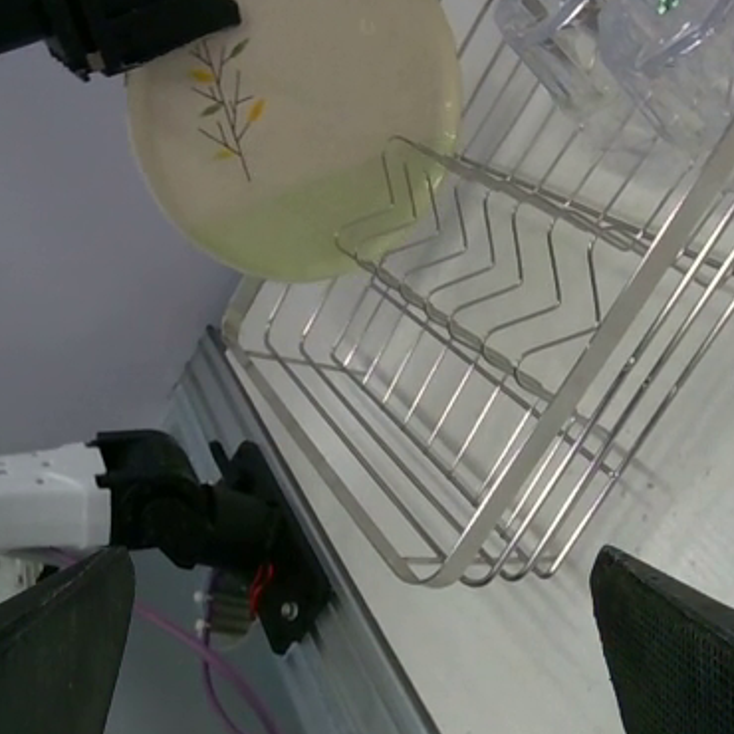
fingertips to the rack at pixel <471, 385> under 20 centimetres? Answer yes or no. No
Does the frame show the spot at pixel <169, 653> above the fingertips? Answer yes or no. No
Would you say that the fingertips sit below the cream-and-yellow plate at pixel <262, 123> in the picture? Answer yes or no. Yes
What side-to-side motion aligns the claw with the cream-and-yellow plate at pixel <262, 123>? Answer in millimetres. 61 millimetres to the left
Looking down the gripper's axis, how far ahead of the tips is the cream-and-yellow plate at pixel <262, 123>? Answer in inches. 14.4 inches
